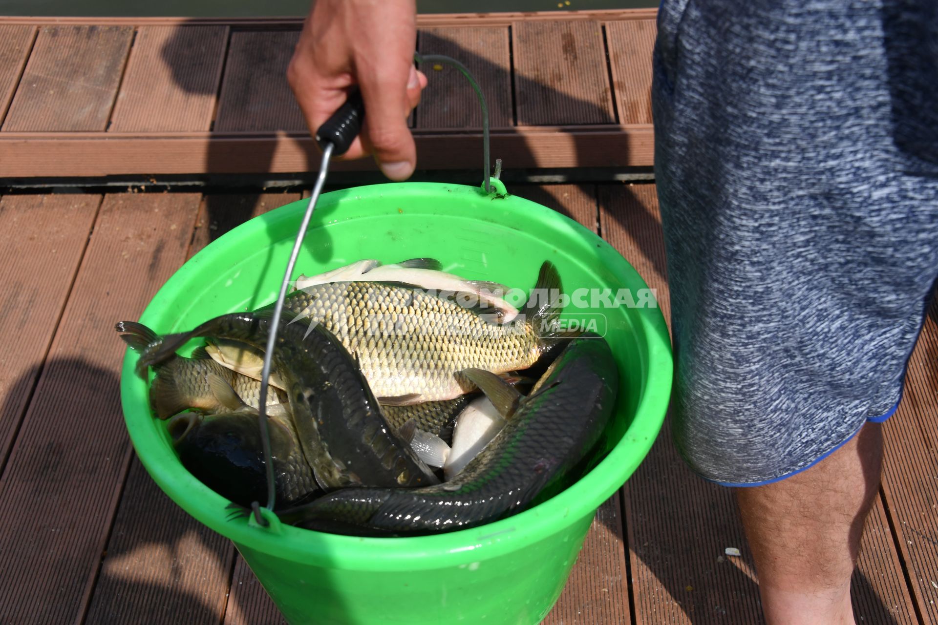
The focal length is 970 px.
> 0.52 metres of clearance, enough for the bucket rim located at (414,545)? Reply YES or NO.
YES
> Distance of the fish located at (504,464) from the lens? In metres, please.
0.729
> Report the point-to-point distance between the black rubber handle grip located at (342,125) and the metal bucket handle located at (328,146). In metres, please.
0.015
